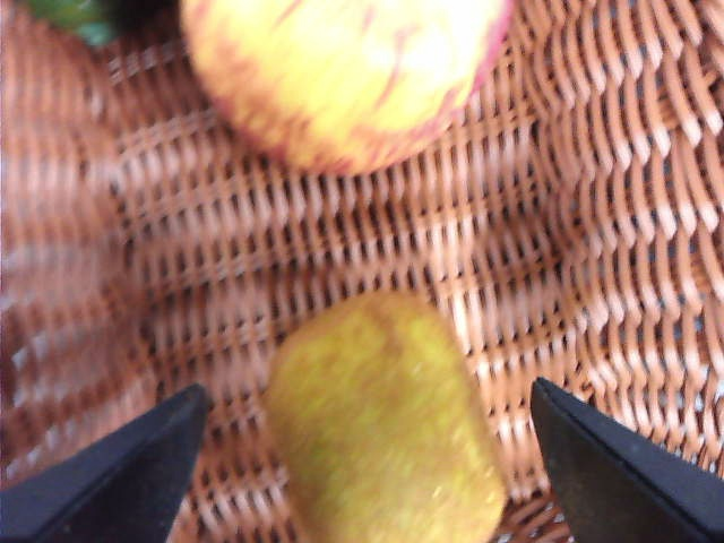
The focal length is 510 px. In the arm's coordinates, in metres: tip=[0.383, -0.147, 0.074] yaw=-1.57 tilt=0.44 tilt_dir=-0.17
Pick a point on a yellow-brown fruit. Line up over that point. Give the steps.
Yellow-brown fruit: at (385, 424)
Where the gripper would land: (374, 395)
Offset right in the picture ≈ 0.002 m
Offset up in the picture ≈ -0.005 m
Picture right, in the arm's axes = (cos(yaw), sin(yaw)) = (cos(-1.57), sin(-1.57)) = (0.001, -1.000)
Picture up, in the arm's axes = (-sin(yaw), cos(yaw)) = (1.000, 0.001)
Move = offset right × picture right + offset up × picture up = 0.002 × (0.001, -1.000) + (-0.005) × (1.000, 0.001) = (-0.005, -0.002) m
Goal = tip + move = (0.383, -0.147) + (-0.005, -0.002) = (0.378, -0.149) m
Length of the move = √((-0.005)² + (-0.002)²) = 0.005 m
Lined up before the move (within 0.02 m)? 0.005 < 0.02, so yes
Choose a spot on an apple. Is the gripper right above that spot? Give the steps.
Apple: at (341, 74)
Where the gripper would land: (374, 395)
Offset right in the picture ≈ -0.008 m
Offset up in the picture ≈ 0.064 m
Picture right, in the arm's axes = (cos(yaw), sin(yaw)) = (cos(-1.57), sin(-1.57)) = (0.001, -1.000)
Picture up, in the arm's axes = (-sin(yaw), cos(yaw)) = (1.000, 0.001)
Move = offset right × picture right + offset up × picture up = -0.008 × (0.001, -1.000) + 0.064 × (1.000, 0.001) = (0.064, 0.008) m
Goal = tip + move = (0.383, -0.147) + (0.064, 0.008) = (0.447, -0.139) m
Length of the move = √(0.064² + 0.008²) = 0.064 m
Lined up (within 0.02 m)? 0.064 ≥ 0.02, so no
